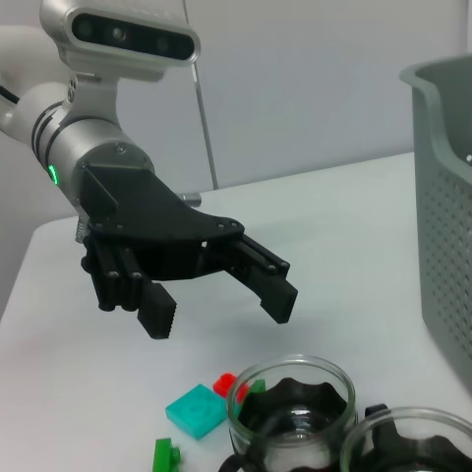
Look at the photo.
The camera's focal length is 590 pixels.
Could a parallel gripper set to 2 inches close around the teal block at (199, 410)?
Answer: yes
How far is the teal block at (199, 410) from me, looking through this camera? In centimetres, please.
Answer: ~38.8 centimetres
